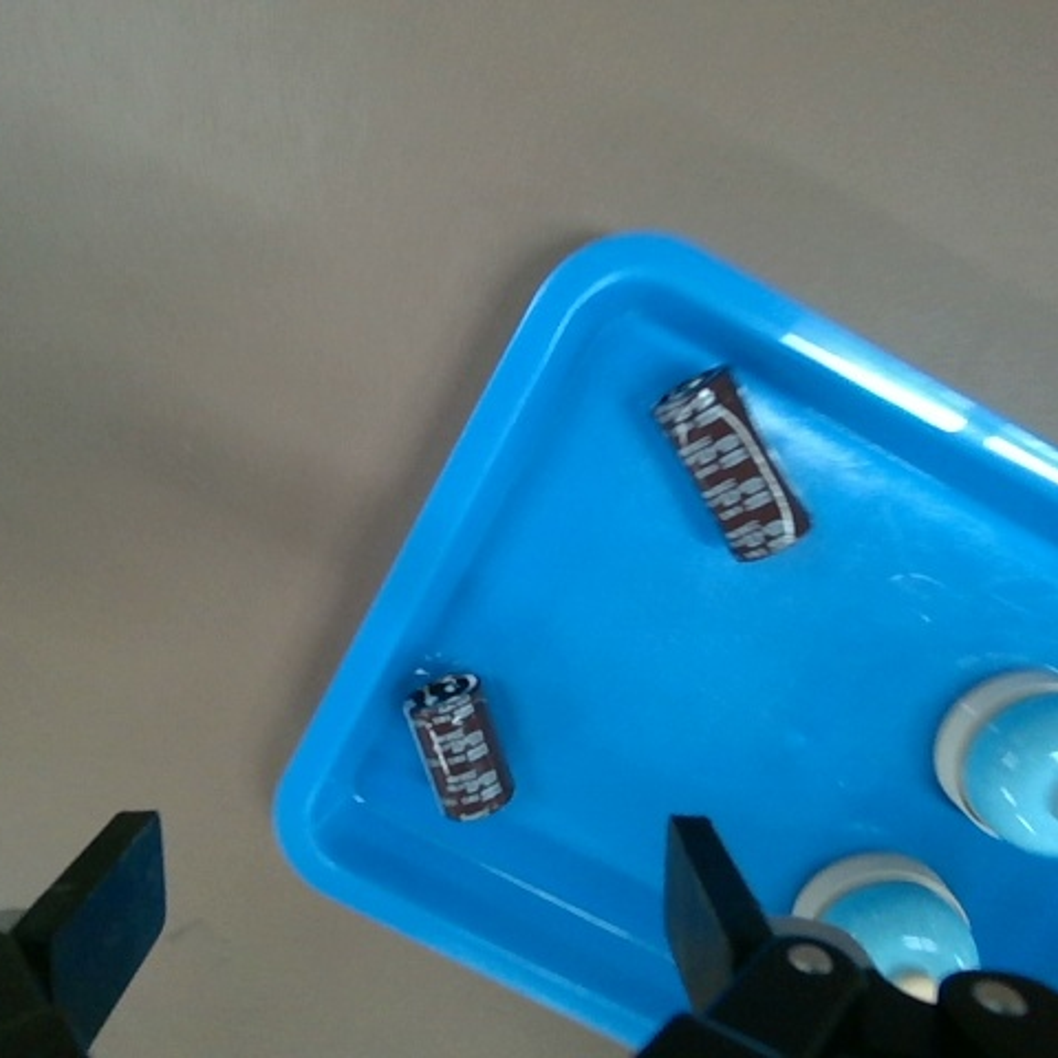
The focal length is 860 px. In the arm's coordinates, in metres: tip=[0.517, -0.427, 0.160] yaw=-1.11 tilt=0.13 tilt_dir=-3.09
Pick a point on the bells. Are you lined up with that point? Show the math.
Bells: pixel (1048, 761)
Spot straight below the gripper: (461, 617)
Error right in the image ≈ 0.197 m
Error up in the image ≈ -0.040 m
Image right, in the arm's axes = (cos(yaw), sin(yaw)) = (cos(-1.11), sin(-1.11)) = (0.445, -0.896)
Image up, in the arm's axes = (-sin(yaw), cos(yaw)) = (0.896, 0.445)
Move = error right · image right + error up · image up = 0.197 · (0.445, -0.896) + (-0.040) · (0.896, 0.445) = (0.052, -0.194) m
Target = tip + move = (0.517, -0.427) + (0.052, -0.194) = (0.569, -0.621) m
Length of the move = √(0.052² + (-0.194)²) = 0.201 m
Lined up (within 0.02 m)? 0.201 ≥ 0.02, so no
